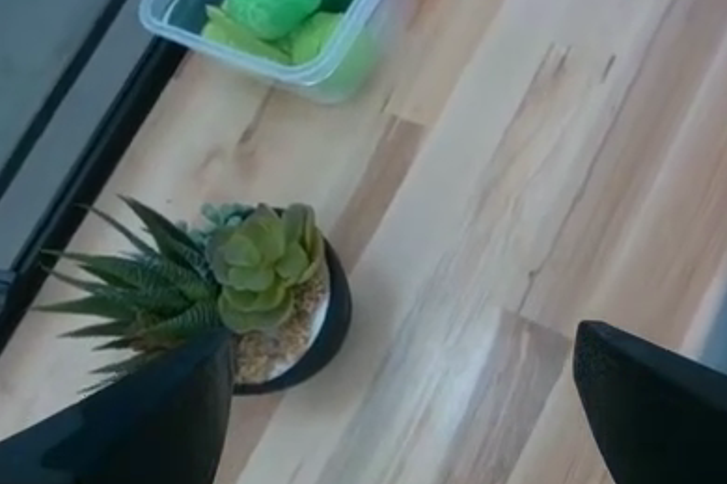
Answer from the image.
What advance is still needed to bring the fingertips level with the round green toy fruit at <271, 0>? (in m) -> 0.30 m or so.
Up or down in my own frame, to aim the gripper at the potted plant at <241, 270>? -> Move the gripper down.
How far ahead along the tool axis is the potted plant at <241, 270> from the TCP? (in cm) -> 19 cm from the fingertips.
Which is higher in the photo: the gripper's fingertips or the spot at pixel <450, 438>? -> The gripper's fingertips are higher in the photo.
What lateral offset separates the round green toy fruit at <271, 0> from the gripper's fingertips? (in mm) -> Best guess: 57 mm to the left.
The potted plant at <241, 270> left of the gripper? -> Yes.
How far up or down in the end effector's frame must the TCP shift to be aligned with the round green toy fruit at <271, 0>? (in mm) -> Move the gripper 71 mm up.
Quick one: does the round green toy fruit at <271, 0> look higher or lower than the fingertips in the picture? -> In the picture, the round green toy fruit at <271, 0> appears higher than the fingertips.
